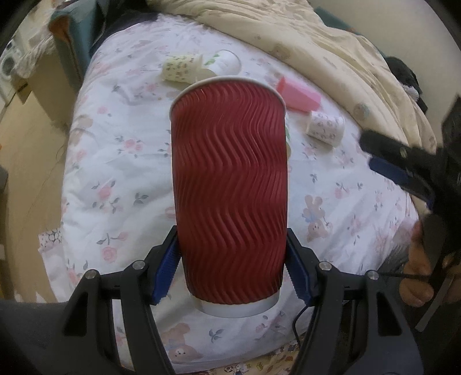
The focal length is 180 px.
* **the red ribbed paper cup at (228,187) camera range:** 81mm
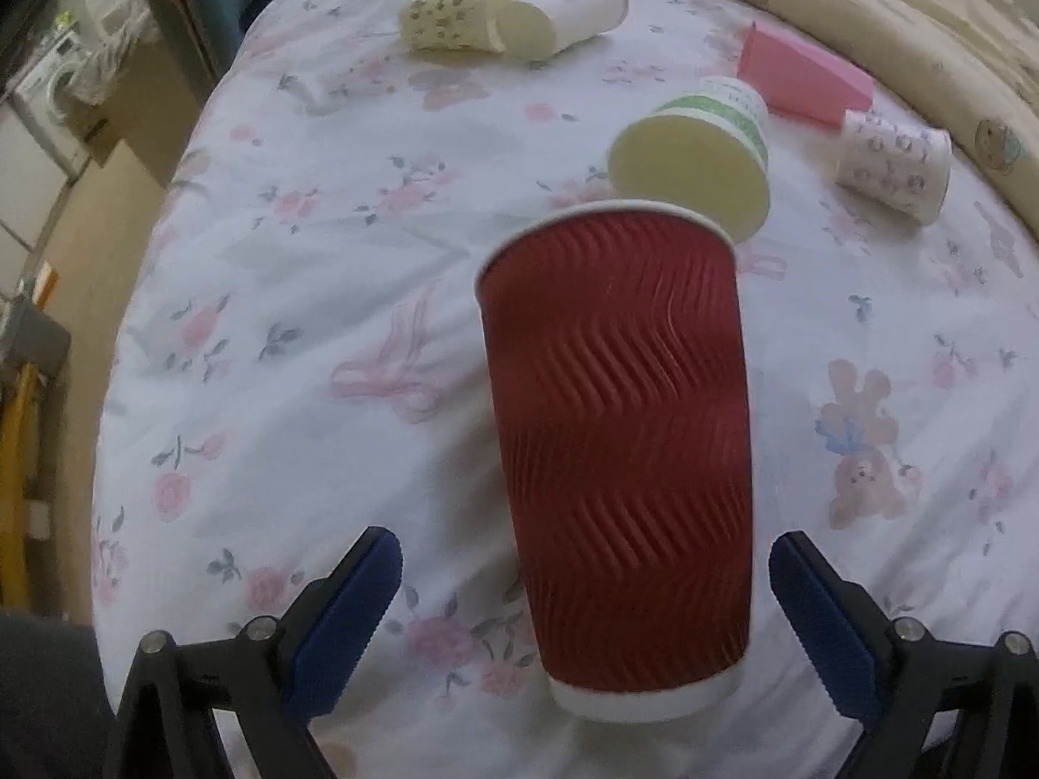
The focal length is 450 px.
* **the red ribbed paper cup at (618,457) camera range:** 101mm
